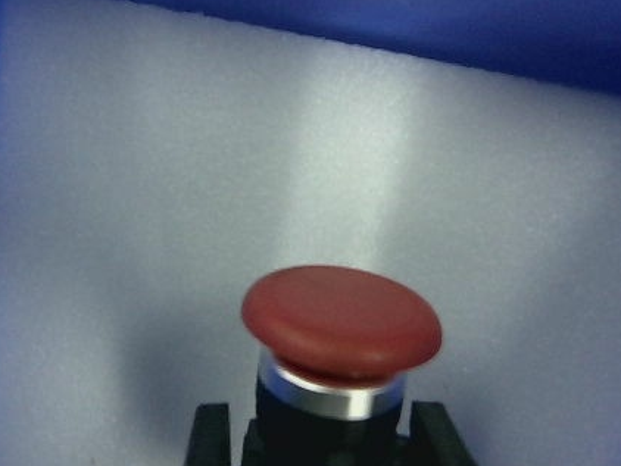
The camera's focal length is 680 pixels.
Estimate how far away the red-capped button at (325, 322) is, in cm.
14.5
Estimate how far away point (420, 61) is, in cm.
16.9
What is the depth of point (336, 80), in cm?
17.1
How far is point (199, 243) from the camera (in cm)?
18.1
